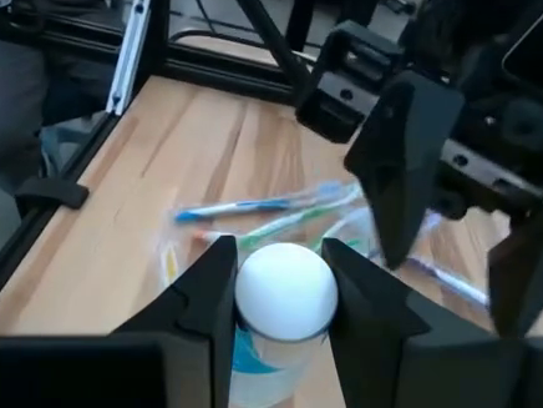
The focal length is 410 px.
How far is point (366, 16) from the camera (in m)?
0.898
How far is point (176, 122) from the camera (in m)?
0.499
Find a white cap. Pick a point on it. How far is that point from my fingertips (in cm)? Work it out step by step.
Where the fingertips would meet: at (279, 254), depth ≈ 10.9 cm
White cap: at (285, 285), depth ≈ 8.6 cm
Forward = object depth - fingertip depth = 8.6 - 10.9 = -2.3 cm
Right of the fingertips ≈ -0.1 cm
Down from the fingertips ≈ 0.3 cm
Distance = sqrt(forward^2 + right^2 + down^2) = sqrt((-2.3)^2 + (-0.1)^2 + 0.3^2) = 2.3 cm
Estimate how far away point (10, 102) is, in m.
0.938
